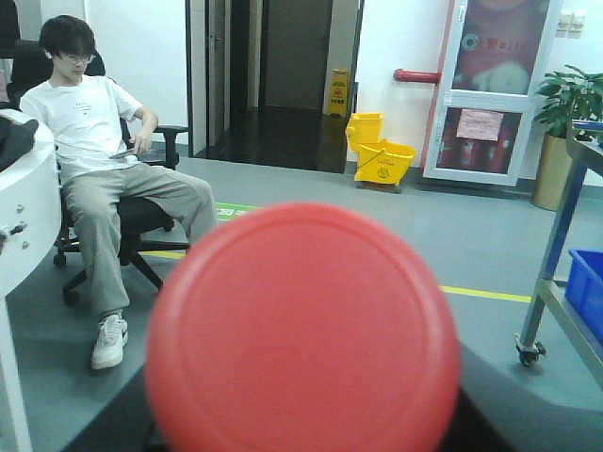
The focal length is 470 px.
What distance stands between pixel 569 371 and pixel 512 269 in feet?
2.68

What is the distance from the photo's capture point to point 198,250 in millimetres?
79

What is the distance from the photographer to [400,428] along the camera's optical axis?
6.2cm

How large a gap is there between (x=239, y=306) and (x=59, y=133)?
7.109ft

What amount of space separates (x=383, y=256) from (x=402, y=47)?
3.69 m

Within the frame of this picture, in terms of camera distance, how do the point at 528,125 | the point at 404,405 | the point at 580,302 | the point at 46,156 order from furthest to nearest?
the point at 528,125 → the point at 580,302 → the point at 46,156 → the point at 404,405

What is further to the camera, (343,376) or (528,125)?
(528,125)

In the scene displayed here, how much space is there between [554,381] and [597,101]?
2.17m

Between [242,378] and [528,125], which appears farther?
[528,125]

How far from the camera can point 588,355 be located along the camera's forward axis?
132.8 cm

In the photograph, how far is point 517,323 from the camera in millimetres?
2085

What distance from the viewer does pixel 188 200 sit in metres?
1.96

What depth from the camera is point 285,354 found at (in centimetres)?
6.7

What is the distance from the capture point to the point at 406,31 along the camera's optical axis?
11.255 ft

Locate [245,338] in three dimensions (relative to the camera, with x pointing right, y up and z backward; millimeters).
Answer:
(-8, -19, -68)

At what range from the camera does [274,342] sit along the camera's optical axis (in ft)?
0.22

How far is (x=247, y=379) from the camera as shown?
0.07 meters

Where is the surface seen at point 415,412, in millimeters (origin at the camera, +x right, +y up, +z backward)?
(16, -27, -64)

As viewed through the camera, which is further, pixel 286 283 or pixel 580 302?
pixel 580 302

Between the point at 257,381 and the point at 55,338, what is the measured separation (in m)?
2.00

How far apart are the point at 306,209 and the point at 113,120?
7.393 feet

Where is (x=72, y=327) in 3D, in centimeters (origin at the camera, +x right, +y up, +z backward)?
(-89.6, -45.7, -185.1)

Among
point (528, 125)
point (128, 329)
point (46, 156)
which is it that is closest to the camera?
point (46, 156)
